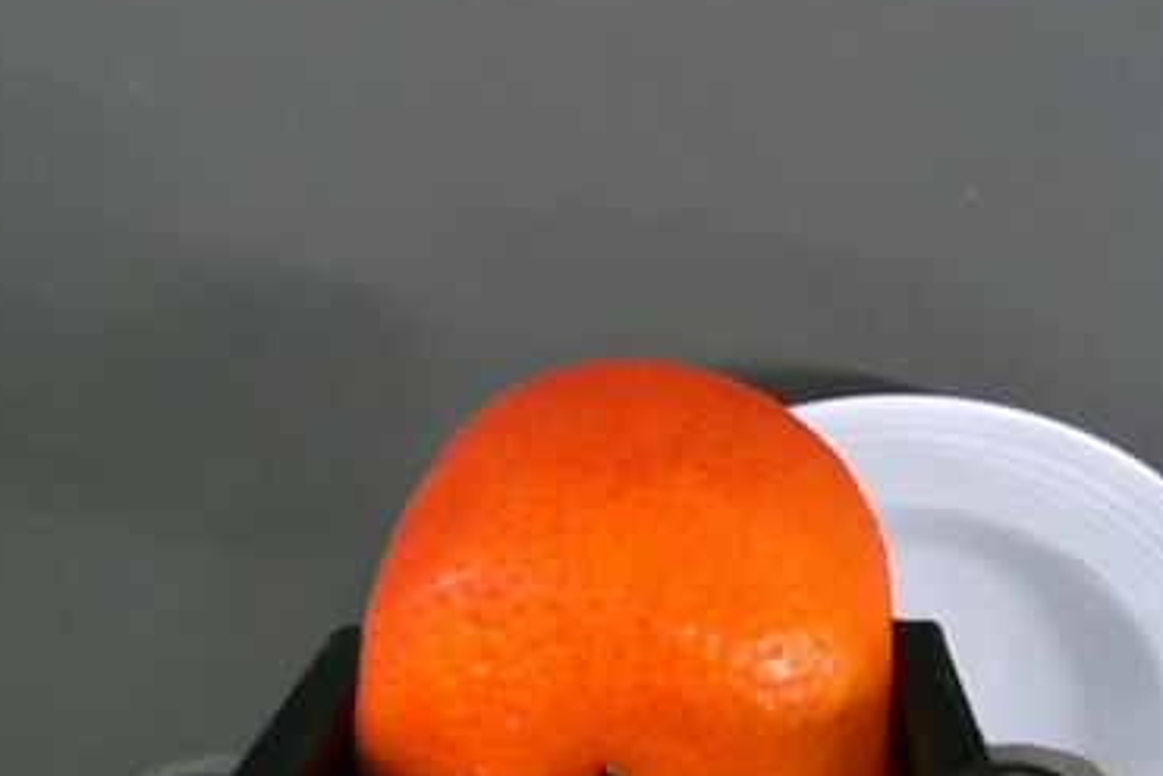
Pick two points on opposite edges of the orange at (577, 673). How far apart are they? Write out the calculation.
True size ≈ 6.1 cm
Edges: (359, 673), (887, 673)
Size in the image = 887 - 359 = 528 px
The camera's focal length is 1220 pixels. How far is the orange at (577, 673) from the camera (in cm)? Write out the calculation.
Depth = focal length × true size / size in the image = 1220 × 6.1 / 528 = 14.1 cm
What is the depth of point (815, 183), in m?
0.29
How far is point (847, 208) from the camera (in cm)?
29.8
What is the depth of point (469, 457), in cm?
14.9
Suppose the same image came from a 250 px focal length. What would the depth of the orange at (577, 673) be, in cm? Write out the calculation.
Depth = focal length × true size / size in the image = 250 × 6.1 / 528 = 2.9 cm
